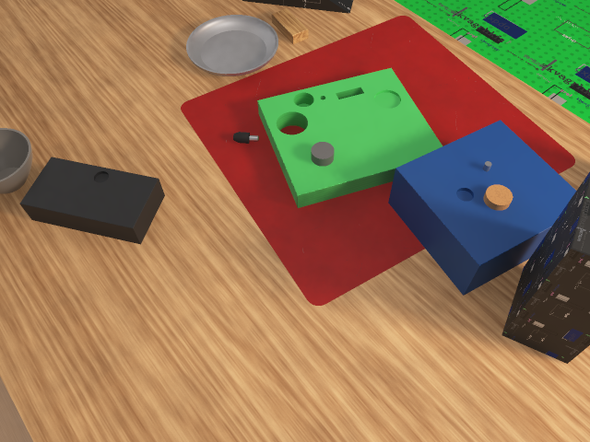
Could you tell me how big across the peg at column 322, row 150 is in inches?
Approximately 1.2 inches
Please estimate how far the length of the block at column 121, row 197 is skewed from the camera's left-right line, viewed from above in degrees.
Approximately 15°
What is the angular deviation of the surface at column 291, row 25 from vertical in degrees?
Approximately 89°
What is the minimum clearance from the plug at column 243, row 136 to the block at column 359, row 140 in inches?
Approximately 0.5 inches
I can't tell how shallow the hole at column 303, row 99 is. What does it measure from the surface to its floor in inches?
Approximately 0.8 inches
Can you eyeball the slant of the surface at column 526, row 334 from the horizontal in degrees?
Approximately 90°
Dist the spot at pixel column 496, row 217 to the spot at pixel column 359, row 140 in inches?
Approximately 8.3 inches
